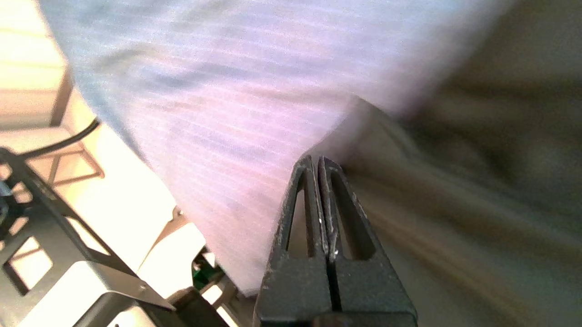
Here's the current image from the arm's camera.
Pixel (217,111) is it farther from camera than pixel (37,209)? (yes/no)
no
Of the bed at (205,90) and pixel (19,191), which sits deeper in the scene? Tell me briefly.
Pixel (19,191).
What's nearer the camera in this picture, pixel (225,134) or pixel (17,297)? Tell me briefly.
Going with pixel (225,134).
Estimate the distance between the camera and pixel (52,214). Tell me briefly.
Looks like 38.1 centimeters.
